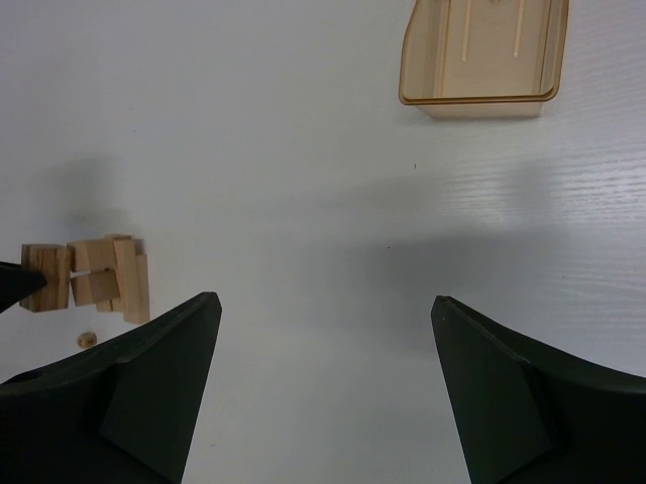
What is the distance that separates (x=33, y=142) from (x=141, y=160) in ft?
0.645

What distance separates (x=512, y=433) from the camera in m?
0.083

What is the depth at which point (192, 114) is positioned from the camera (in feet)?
1.230

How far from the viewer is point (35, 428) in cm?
5.6

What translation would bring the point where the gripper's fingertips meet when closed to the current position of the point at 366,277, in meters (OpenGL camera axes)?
(0.032, -0.003, -0.165)

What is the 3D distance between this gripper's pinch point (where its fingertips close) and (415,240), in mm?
161

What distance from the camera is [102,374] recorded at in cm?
7.4

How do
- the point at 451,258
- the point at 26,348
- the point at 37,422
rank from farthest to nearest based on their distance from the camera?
the point at 26,348 > the point at 451,258 > the point at 37,422

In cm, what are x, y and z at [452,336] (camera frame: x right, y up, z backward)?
(3.8, -2.8, -12.4)

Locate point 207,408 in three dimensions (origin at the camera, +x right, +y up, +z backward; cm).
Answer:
(-12.7, -16.8, -40.7)

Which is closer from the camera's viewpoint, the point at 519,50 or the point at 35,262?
the point at 519,50

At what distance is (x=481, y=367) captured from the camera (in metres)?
0.100

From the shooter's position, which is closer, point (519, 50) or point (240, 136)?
point (519, 50)

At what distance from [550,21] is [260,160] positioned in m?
0.231

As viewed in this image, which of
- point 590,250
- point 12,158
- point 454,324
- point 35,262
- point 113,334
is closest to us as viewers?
point 454,324

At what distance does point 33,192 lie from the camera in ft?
1.649

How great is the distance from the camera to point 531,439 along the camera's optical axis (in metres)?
0.076

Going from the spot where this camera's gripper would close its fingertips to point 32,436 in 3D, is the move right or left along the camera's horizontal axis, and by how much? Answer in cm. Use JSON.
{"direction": "left", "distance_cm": 4.0}

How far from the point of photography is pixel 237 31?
343 millimetres

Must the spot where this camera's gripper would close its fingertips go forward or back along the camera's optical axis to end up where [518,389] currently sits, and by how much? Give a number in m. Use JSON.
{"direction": "back", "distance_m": 0.068}

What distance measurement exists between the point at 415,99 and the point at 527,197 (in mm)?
102

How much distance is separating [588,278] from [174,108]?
376mm

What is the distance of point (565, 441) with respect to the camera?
6.5 centimetres

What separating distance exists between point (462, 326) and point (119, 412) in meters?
0.088

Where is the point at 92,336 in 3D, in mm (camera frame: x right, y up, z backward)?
(-287, -108, -475)

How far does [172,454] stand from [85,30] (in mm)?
490

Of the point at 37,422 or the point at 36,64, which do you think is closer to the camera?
the point at 37,422
